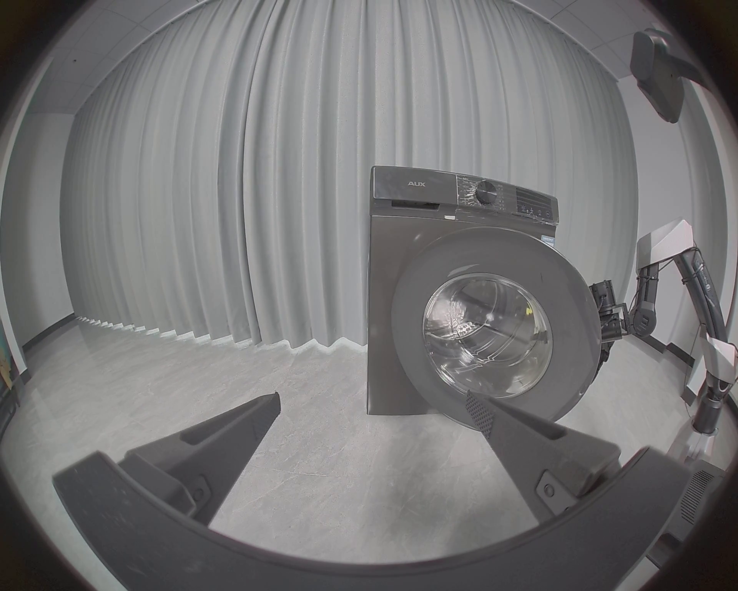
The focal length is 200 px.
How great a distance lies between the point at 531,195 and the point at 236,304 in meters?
1.44

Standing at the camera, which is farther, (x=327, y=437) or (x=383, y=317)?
(x=327, y=437)

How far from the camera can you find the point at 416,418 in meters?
0.70

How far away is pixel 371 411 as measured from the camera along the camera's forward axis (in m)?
0.69

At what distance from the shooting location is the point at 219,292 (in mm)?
1051

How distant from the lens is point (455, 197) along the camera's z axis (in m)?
0.45

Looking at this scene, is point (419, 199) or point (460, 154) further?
point (460, 154)

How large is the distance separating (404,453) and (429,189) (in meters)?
0.80

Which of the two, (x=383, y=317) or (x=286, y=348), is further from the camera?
(x=286, y=348)

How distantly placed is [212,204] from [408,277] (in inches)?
44.06

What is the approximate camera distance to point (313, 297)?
109.5 centimetres

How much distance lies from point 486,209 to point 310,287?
2.991ft

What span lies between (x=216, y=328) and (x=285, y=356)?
53.6 cm

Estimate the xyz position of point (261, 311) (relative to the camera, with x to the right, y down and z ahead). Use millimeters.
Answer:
(-616, 92, 1068)

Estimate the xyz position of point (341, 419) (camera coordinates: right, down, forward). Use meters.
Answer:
(-0.103, 0.481, 0.696)

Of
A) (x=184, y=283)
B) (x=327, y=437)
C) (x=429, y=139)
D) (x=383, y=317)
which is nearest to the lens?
(x=383, y=317)

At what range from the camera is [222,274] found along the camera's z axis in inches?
38.41

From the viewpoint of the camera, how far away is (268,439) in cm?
57.8

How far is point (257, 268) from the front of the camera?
987 millimetres

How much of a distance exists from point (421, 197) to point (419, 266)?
0.551ft

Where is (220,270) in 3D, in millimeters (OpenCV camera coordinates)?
(-840, -141, 975)

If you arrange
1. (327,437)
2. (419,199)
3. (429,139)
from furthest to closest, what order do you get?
1. (429,139)
2. (327,437)
3. (419,199)

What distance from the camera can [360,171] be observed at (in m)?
0.87
